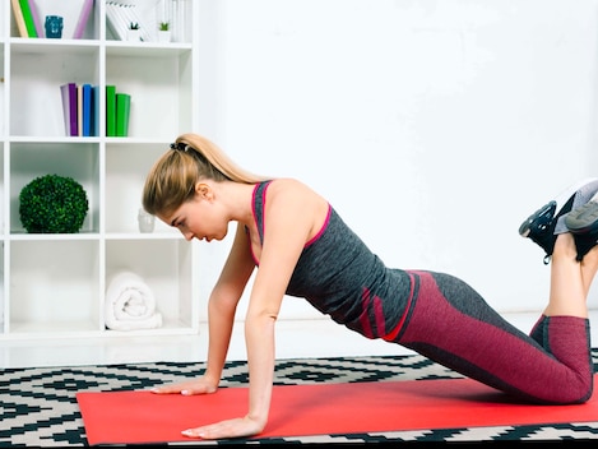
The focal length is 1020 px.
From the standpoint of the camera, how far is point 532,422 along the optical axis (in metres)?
2.28

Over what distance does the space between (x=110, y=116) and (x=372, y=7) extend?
4.31 feet

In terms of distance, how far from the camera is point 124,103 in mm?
4127

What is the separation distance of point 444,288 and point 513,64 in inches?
103

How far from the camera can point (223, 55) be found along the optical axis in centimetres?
441

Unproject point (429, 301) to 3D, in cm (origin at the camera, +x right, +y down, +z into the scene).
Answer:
(30, 18, 237)

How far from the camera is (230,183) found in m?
2.27

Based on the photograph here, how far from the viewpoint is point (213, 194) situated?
2248 mm

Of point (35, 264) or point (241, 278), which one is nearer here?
point (241, 278)

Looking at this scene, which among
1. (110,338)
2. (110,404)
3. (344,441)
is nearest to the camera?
(344,441)

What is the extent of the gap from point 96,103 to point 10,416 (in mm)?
1928

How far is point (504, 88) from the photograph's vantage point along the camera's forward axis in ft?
15.7

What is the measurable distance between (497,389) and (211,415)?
74cm

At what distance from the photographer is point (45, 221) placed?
397 cm

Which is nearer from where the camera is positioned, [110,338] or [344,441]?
[344,441]

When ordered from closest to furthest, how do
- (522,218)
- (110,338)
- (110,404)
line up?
1. (110,404)
2. (110,338)
3. (522,218)

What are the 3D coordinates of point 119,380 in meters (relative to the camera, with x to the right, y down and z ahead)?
(-0.52, 0.45, 2.94)

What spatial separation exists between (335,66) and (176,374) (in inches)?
76.4

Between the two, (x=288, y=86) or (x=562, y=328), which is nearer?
(x=562, y=328)

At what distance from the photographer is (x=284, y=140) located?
4.49 m

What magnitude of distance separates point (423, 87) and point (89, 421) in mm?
2829

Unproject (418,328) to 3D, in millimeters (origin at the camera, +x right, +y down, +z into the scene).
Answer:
(277, 240, 2360)

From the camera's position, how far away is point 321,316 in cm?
458
